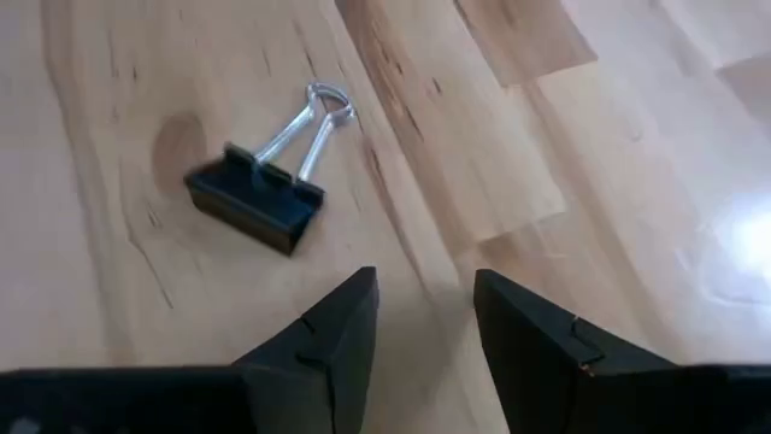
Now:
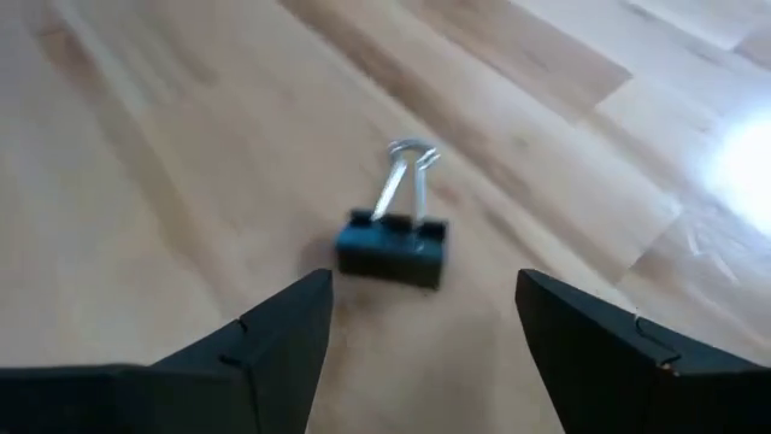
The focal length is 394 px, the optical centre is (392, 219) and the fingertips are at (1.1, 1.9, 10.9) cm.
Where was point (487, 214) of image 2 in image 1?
[365, 145]
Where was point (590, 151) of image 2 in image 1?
[506, 120]
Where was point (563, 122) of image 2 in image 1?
[494, 81]
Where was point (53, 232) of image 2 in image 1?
out of view
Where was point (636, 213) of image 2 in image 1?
[513, 196]
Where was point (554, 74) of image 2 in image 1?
[517, 32]
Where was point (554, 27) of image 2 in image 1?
out of view
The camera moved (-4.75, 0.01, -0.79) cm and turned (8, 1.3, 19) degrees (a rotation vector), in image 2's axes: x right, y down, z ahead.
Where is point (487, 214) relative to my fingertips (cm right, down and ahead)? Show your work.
Same point in image 1: (365, 145)
Lens distortion: small
Corrected for the turn = (365, 145) rotated by (-8, -1.3, -19) degrees = (343, 214)
Parallax in x = 343 - 487 = -144 px
Pixels from centre = 343 - 392 = -49 px
Depth = (focal length · move right - pixels from centre · move ahead) / parallax = (394 · (-4.75) - (-49) · (-0.79)) / (-144) = (-1871.5 - 38.71) / (-144) = -1910.21 / (-144) = 13.3 cm
Right of the camera = (x - centre x) · depth / focal length = (487 - 392) · 13.3 / 394 = 3.2 cm
Down from the camera = (y - centre y) · depth / focal length = (214 - 219) · 13.3 / 394 = -0.2 cm
From the fingertips = (right, down, depth) - fingertips = (3.2, -0.2, 13.3) - (1.1, 1.9, 10.9) = (2.1, -2.1, 2.4) cm
Is that point where the fingertips would close? no
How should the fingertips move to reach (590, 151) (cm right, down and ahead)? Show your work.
Same point in image 1: (506, 120)
Lens distortion: small
Corrected for the turn = (506, 120) rotated by (-8, -1.3, -19) degrees = (465, 147)
Parallax in x = 465 - 590 = -125 px
Pixels from centre = 465 - 392 = 73 px
Depth = (focal length · move right - pixels from centre · move ahead) / parallax = (394 · (-4.75) - 73 · (-0.79)) / (-125) = (-1871.5 - (-57.67)) / (-125) = -1813.83 / (-125) = 14.5 cm
Right of the camera = (x - centre x) · depth / focal length = (590 - 392) · 14.5 / 394 = 7.3 cm
Down from the camera = (y - centre y) · depth / focal length = (151 - 219) · 14.5 / 394 = -2.5 cm
From the fingertips = (right, down, depth) - fingertips = (7.3, -2.5, 14.5) - (1.1, 1.9, 10.9) = (6.2, -4.4, 3.6) cm
Is that point where the fingertips would close? no
